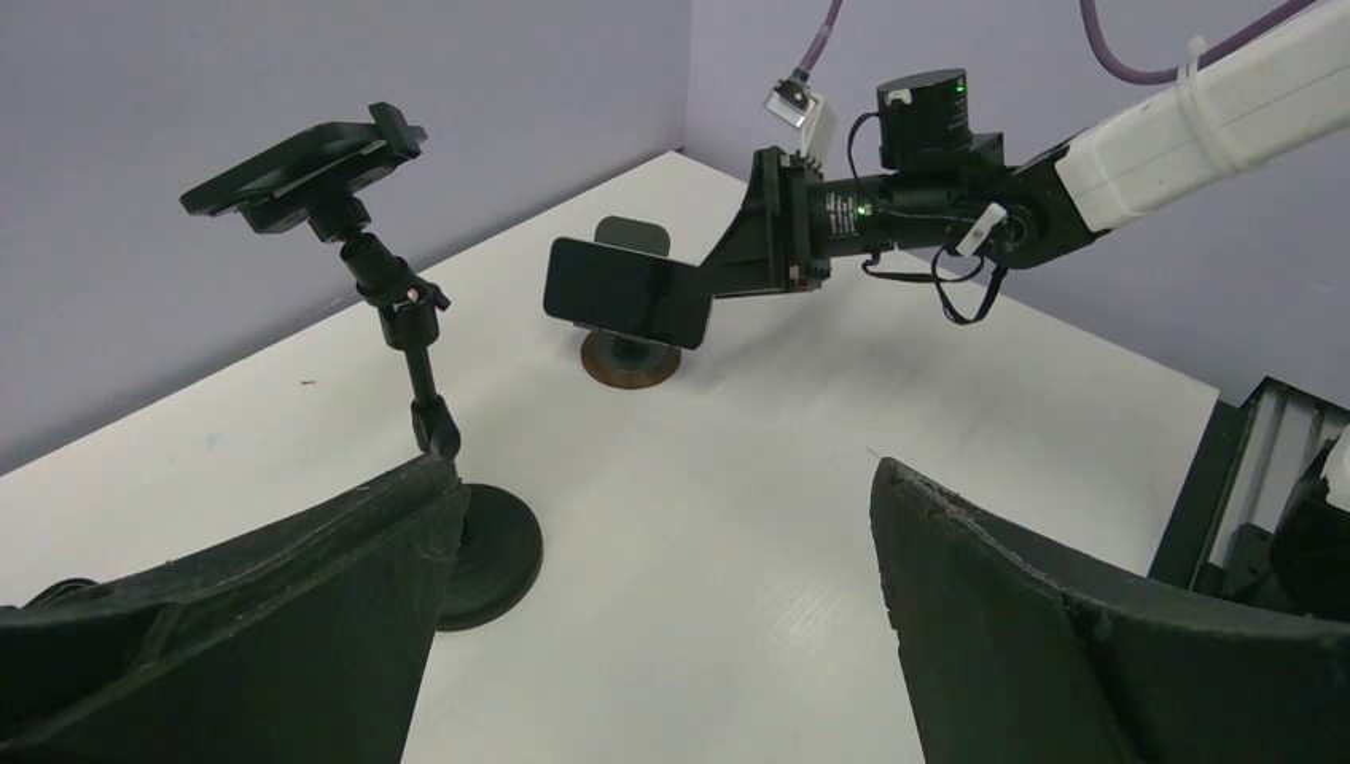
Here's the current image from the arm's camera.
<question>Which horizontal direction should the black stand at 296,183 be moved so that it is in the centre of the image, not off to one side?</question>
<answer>Right</answer>
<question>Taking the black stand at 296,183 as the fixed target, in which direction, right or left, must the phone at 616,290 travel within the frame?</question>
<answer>Left</answer>
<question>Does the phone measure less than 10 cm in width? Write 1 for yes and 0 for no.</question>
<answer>1</answer>
